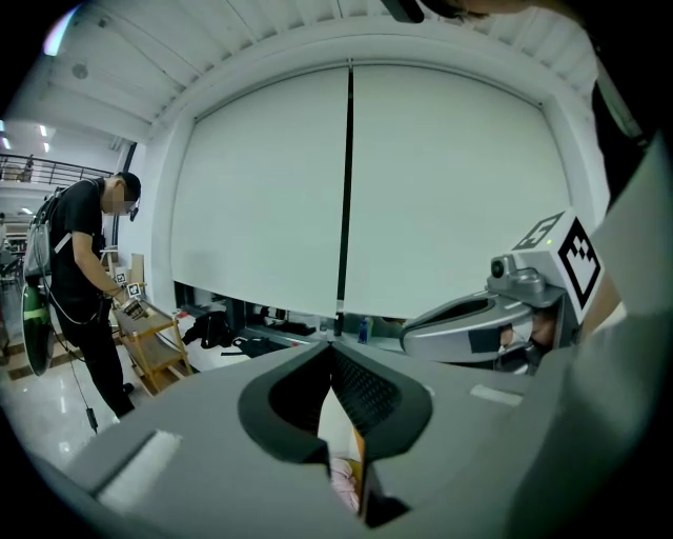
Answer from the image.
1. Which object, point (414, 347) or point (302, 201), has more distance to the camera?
Point (302, 201).
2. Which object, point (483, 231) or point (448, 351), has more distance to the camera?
Point (483, 231).
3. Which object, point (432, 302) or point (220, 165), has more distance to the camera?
Point (220, 165).
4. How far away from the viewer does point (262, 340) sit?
Approx. 100.1 cm.
